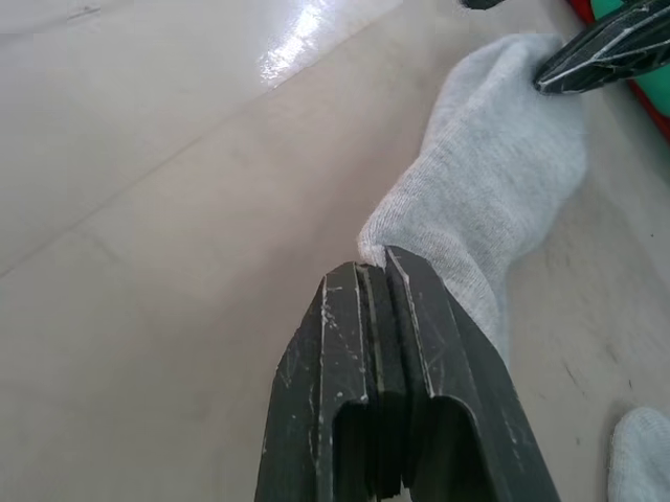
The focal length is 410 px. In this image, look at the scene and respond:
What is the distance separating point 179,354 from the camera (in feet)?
0.288

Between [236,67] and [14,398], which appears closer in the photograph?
[14,398]

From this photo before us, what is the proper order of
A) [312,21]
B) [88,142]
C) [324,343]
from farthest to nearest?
1. [312,21]
2. [88,142]
3. [324,343]

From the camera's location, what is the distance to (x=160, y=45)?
115 millimetres

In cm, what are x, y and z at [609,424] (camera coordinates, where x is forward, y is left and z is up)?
(14.4, -9.7, -6.2)

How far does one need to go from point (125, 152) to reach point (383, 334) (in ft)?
0.250

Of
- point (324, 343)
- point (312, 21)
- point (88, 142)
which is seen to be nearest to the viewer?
point (324, 343)

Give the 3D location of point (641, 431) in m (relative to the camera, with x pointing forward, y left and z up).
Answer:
(0.147, -0.110, -0.066)

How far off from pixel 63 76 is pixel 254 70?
0.052m

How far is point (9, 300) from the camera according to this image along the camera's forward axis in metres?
0.078

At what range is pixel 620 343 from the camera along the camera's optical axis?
0.544 ft

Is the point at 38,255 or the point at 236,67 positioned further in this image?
the point at 236,67

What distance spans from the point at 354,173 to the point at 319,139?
0.051 ft

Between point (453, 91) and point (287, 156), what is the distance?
7.5 centimetres

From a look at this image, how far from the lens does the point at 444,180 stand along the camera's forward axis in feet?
0.398

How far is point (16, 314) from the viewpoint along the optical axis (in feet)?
0.256

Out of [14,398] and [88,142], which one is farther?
[88,142]

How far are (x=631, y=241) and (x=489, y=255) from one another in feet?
0.430

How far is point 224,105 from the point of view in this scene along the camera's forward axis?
0.117 metres

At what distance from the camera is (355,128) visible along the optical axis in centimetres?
13.6

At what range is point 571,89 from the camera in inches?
6.40

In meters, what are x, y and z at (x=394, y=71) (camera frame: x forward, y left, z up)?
(0.160, -0.022, 0.069)
